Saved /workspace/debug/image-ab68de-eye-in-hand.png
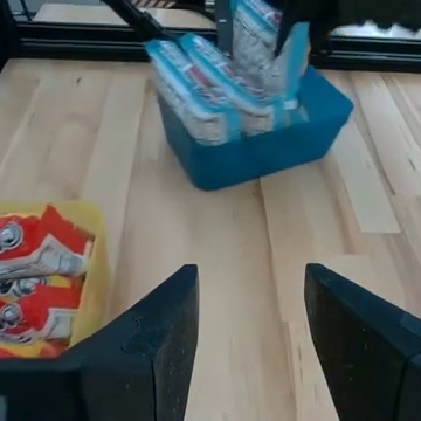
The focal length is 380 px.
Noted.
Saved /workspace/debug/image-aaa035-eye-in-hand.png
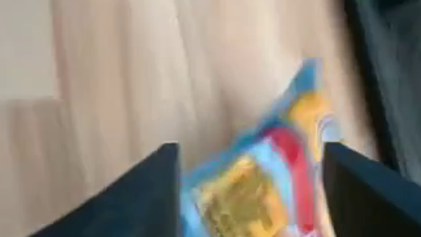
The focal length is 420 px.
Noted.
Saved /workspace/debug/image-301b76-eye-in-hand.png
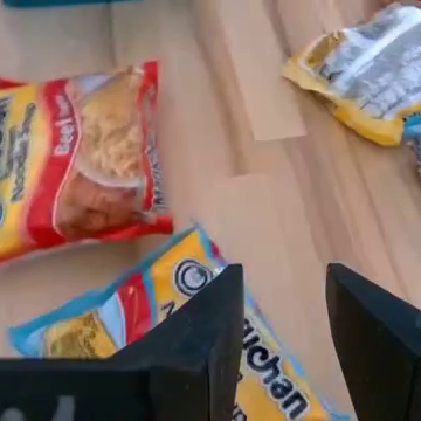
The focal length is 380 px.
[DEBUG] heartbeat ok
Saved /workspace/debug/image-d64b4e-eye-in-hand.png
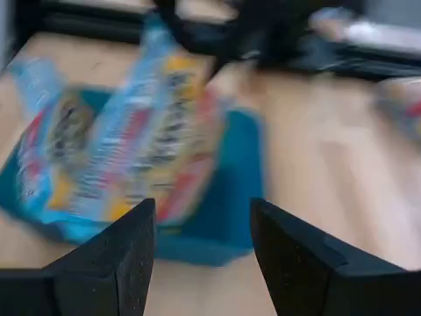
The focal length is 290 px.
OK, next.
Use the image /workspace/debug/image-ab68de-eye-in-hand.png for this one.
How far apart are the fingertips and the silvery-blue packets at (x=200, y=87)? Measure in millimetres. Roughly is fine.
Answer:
Something like 262 mm.
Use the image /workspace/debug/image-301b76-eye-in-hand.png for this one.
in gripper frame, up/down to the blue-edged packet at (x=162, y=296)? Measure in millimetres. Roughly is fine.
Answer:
Around 52 mm down, I think.
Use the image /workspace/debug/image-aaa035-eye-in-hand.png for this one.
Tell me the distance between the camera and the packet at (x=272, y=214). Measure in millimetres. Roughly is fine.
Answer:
About 182 mm from the camera.
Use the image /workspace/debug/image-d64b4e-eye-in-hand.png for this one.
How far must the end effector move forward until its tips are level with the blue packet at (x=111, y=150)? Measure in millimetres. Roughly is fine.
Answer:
The blue packet at (x=111, y=150) is 80 mm ahead.
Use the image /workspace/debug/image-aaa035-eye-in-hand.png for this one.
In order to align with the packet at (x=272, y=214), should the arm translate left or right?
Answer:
Going by the photo, right.
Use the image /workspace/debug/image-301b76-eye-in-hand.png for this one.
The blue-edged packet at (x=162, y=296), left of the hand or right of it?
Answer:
That's left.
